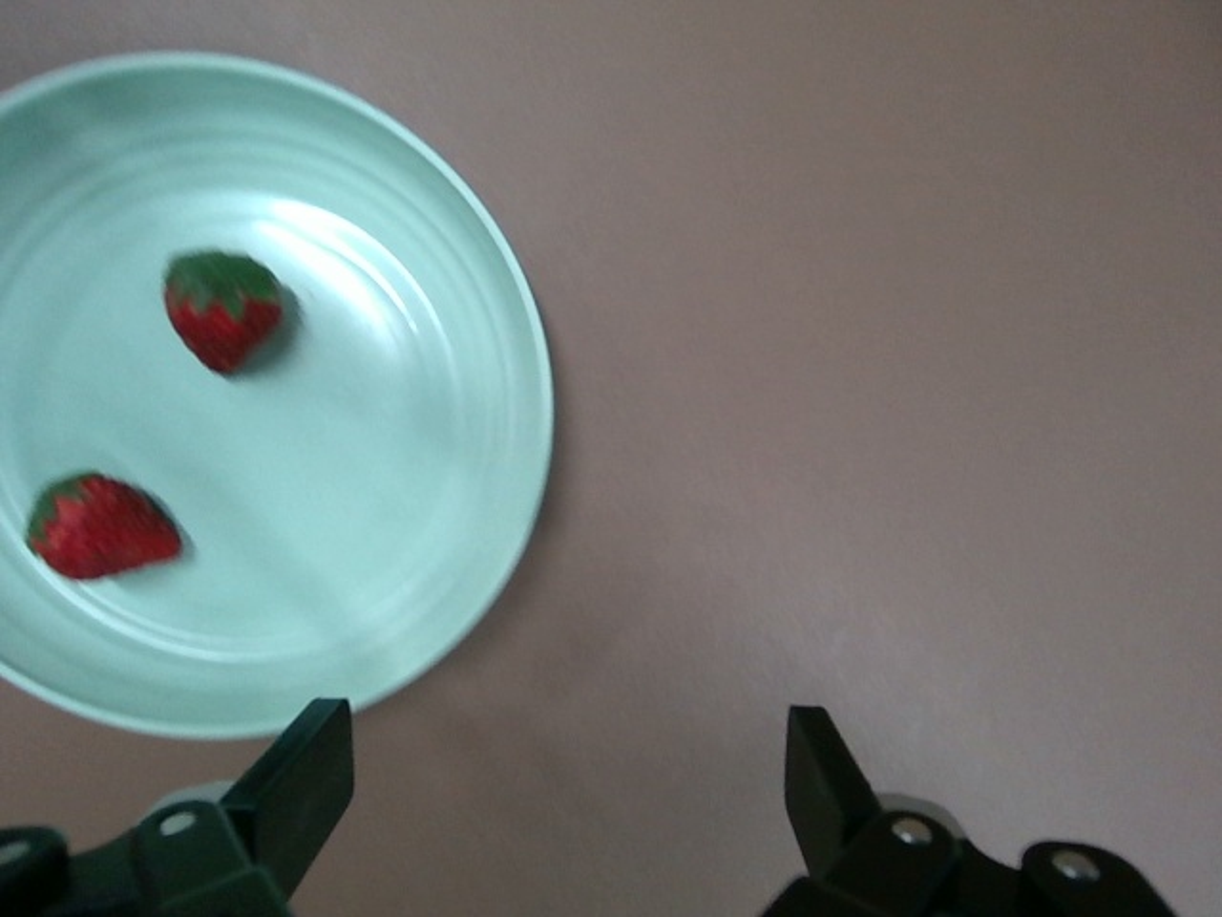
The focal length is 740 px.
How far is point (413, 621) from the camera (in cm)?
23.6
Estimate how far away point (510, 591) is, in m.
0.256
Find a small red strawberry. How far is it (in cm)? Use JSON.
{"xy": [96, 526], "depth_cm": 21.4}
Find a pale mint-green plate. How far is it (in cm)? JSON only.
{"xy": [350, 486], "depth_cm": 24.0}
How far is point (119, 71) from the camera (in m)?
0.206
